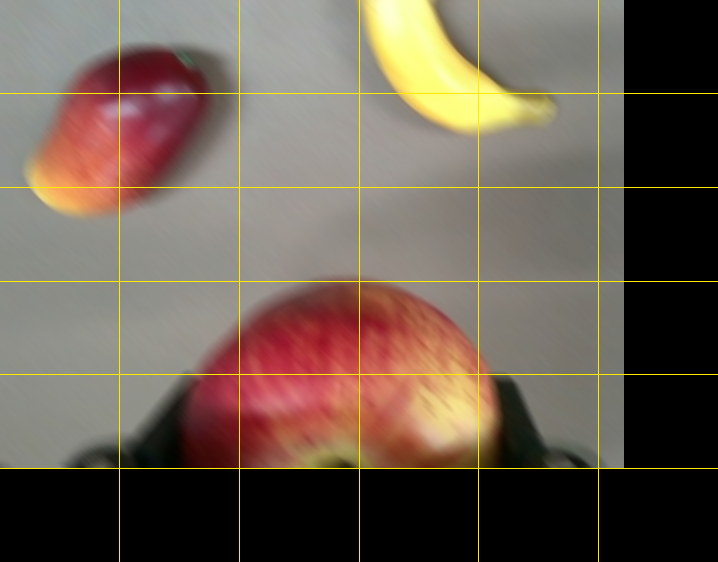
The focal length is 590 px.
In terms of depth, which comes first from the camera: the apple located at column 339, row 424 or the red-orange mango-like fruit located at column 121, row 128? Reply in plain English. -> Closer: the apple
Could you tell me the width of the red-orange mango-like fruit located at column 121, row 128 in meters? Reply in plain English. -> Something like 0.064 metres.
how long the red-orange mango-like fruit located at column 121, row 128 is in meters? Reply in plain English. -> It measures roughly 0.113 metres.
